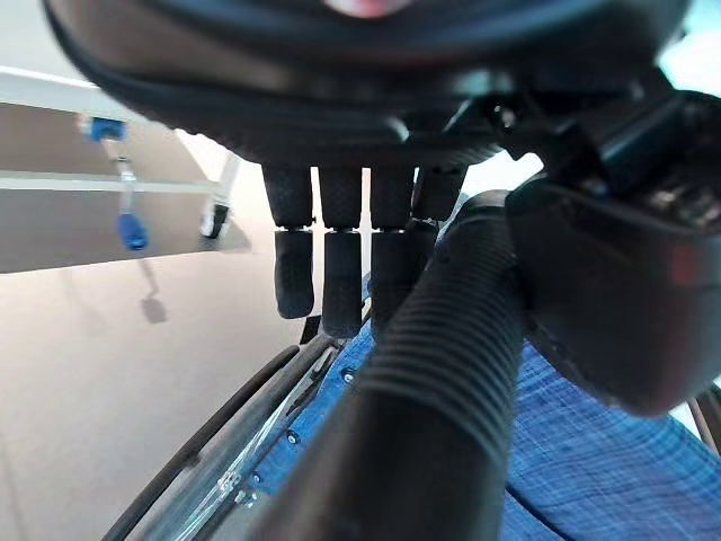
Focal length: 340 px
Q: Pixel (287,222) is how far from the camera?
A: 12.7 centimetres
Q: How far is pixel (188,77) located from pixel (528,247)?
A: 6.3 centimetres
Q: Which one is deeper in the image, pixel (284,201) or pixel (528,247)?
A: Pixel (284,201)
Q: Tell me which of pixel (345,325) and pixel (448,349) sits nearer to the lens.
A: Pixel (448,349)
